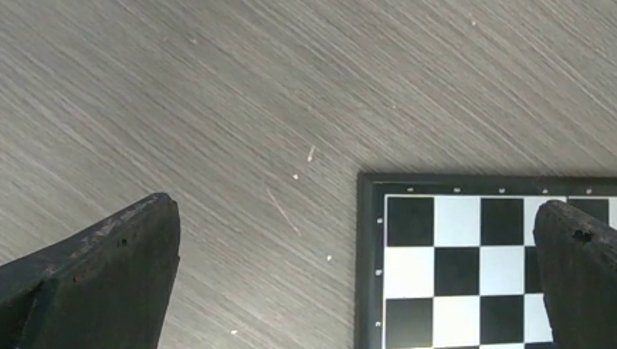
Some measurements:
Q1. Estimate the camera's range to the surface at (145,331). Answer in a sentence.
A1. In camera coordinates, the surface at (145,331) has a depth of 13 cm.

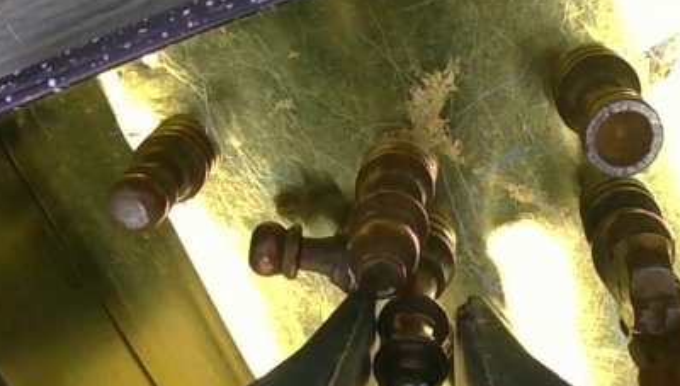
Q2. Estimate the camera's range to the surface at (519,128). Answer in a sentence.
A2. In camera coordinates, the surface at (519,128) has a depth of 15 cm.

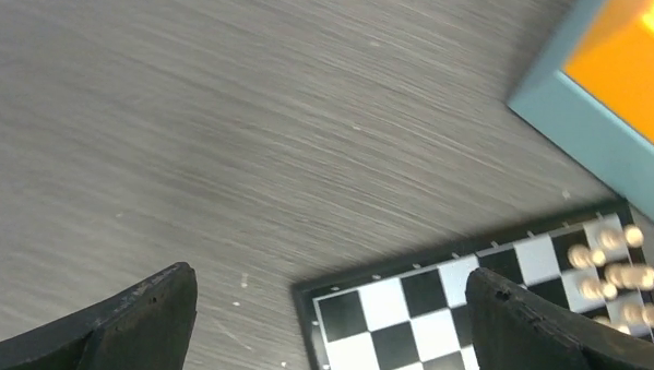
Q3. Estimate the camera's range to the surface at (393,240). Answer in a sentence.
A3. In camera coordinates, the surface at (393,240) has a depth of 36 cm.

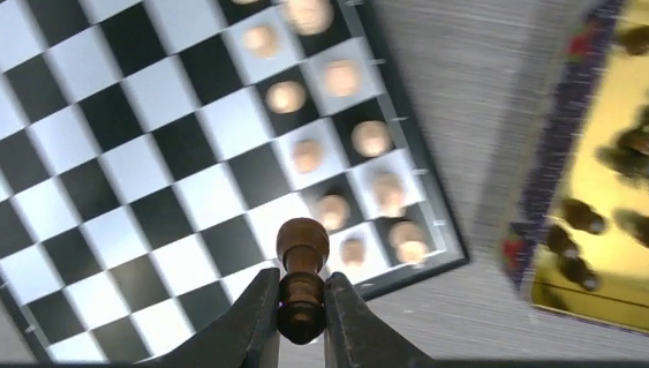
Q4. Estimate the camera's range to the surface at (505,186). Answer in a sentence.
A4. In camera coordinates, the surface at (505,186) has a depth of 30 cm.

